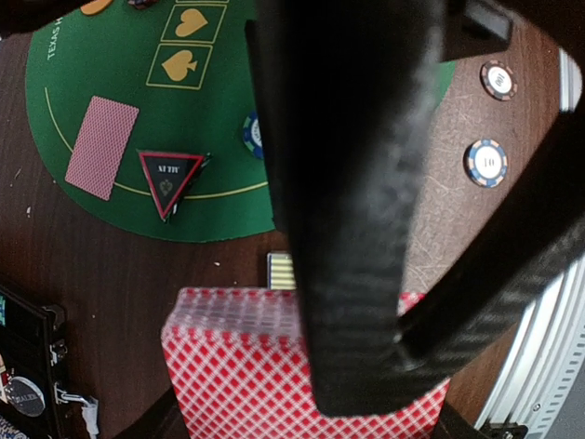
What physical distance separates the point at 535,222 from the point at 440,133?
234mm

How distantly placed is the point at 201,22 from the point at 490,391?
453mm

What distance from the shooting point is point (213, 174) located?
0.803ft

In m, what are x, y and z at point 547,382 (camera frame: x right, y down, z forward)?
(0.279, 0.178, 0.230)

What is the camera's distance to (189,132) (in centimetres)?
24.4

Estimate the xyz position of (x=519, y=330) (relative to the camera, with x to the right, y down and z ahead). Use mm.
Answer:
(220, 107, 235)

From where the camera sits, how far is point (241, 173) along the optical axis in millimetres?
243

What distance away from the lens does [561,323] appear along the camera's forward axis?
22.8 cm

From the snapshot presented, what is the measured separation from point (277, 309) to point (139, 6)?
0.322 meters

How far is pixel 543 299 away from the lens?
0.760ft

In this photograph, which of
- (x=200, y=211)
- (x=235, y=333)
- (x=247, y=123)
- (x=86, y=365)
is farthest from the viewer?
(x=86, y=365)

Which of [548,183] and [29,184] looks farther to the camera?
[29,184]

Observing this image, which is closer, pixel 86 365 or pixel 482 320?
pixel 482 320

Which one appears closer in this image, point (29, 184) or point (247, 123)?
point (247, 123)

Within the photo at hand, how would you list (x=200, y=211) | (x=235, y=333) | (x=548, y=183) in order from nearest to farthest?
1. (x=548, y=183)
2. (x=235, y=333)
3. (x=200, y=211)

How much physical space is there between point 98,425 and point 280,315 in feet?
1.279

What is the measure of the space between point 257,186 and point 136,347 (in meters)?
0.195

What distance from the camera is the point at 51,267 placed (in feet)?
0.867

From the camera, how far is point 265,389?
0.194ft

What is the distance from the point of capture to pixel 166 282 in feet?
0.835

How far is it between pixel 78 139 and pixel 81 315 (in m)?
0.179

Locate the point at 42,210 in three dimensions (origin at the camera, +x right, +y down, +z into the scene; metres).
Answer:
(-0.268, -0.011, 0.262)

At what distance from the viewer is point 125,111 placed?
247mm
